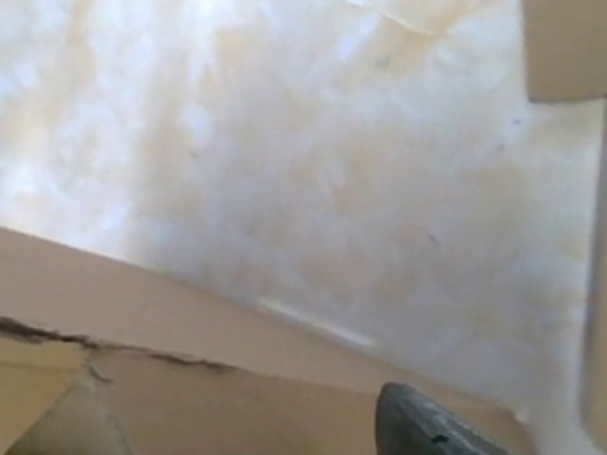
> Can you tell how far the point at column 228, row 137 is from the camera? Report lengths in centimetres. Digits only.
41.6
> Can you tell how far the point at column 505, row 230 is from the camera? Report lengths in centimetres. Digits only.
35.1
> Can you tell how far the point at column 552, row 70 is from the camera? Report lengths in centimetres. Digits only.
34.1
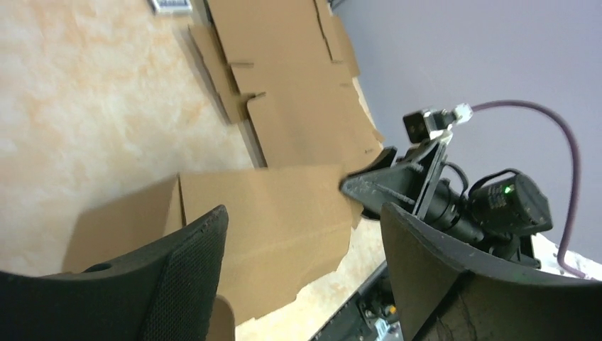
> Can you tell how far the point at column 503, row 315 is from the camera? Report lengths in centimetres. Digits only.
5.7
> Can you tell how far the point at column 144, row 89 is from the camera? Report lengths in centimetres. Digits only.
46.0
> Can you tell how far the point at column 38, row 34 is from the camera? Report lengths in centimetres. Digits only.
38.5
